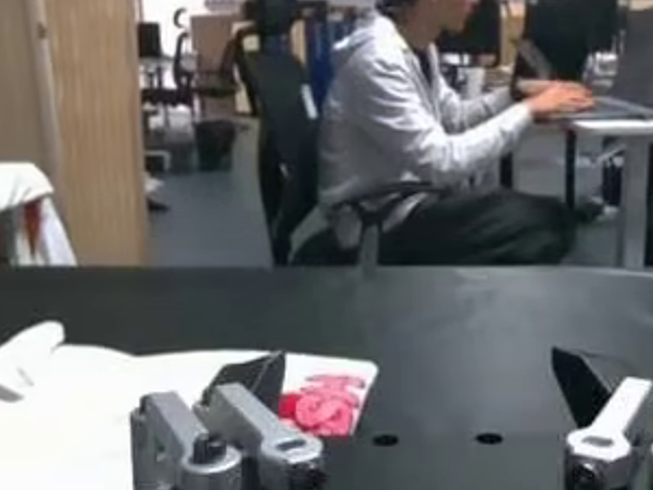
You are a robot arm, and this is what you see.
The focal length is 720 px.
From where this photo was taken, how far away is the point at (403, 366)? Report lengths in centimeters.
50.9cm.
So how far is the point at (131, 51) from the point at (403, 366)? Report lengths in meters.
2.343m.
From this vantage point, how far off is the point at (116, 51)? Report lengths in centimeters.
255.2cm.
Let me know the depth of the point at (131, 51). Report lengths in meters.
2.588m.
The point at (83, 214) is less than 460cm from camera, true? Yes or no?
Yes.
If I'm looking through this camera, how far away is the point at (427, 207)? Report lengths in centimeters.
174.0cm.
